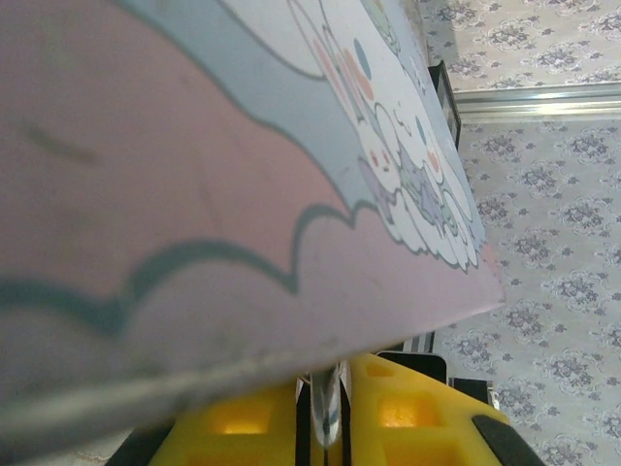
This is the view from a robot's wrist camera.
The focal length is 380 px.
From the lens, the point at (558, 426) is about 0.52m away.
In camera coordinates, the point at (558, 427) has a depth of 0.52m.
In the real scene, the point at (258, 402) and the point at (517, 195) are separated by 0.67m, point to point.
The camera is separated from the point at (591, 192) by 0.58m.
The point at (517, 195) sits 0.63m from the camera.
